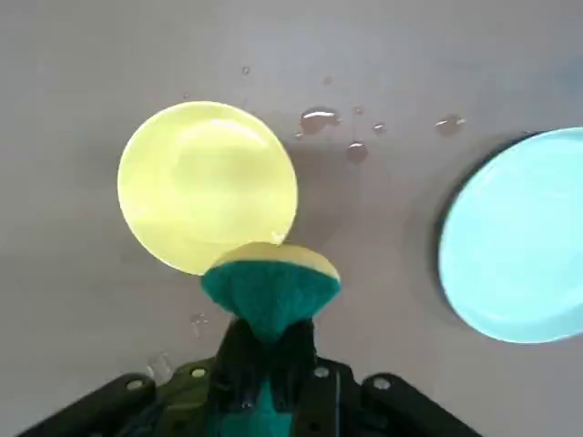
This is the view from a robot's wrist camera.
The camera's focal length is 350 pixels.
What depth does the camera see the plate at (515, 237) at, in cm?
About 29.6 cm.
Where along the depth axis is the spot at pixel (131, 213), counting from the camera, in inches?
About 9.5 in.
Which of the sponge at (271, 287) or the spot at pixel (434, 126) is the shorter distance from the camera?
The sponge at (271, 287).
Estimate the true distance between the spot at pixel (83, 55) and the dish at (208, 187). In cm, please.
About 12.7 cm.
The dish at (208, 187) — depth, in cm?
About 27.4 cm.
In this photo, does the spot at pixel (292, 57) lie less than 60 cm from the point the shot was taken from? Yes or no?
Yes.
